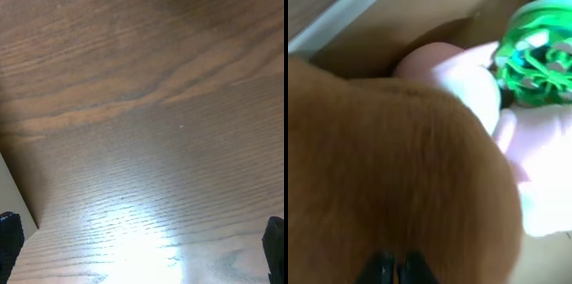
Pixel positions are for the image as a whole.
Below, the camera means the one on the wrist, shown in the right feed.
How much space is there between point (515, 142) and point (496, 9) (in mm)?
86

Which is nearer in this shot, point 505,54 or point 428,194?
point 428,194

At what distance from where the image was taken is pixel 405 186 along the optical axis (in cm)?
11.0

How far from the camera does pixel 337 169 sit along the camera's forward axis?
4.28 inches

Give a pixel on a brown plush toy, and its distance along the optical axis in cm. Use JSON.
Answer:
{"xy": [362, 155], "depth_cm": 11.0}

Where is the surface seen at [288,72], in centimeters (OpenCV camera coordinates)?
(-4.1, -2.0, 11.1)

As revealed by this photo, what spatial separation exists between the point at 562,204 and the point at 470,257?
6.6 cm

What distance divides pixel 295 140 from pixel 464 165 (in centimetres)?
4.8

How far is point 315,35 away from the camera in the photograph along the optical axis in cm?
12.1

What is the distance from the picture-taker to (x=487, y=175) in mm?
114

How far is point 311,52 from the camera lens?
0.403 ft

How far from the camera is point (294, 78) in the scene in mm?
111

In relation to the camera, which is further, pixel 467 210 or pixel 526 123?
pixel 526 123

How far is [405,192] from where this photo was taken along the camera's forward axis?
4.31 inches

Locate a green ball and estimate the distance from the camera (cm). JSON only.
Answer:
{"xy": [561, 49], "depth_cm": 15.9}

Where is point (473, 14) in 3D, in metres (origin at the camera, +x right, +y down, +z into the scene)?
(0.022, -0.066, 0.206)

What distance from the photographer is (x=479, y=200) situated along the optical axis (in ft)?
0.367

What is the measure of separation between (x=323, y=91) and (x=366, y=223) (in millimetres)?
40
